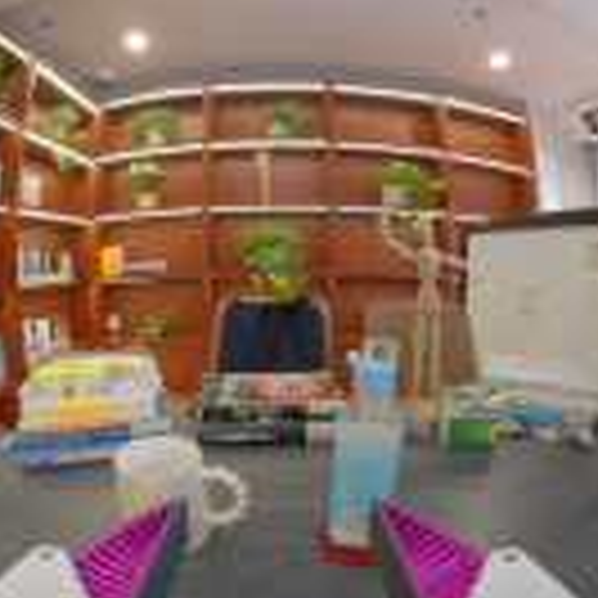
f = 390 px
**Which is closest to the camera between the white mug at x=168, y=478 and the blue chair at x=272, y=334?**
white mug

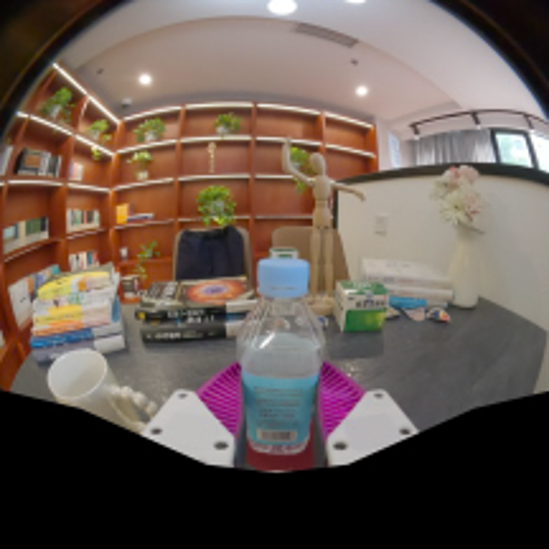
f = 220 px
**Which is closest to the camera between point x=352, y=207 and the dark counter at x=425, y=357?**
dark counter at x=425, y=357

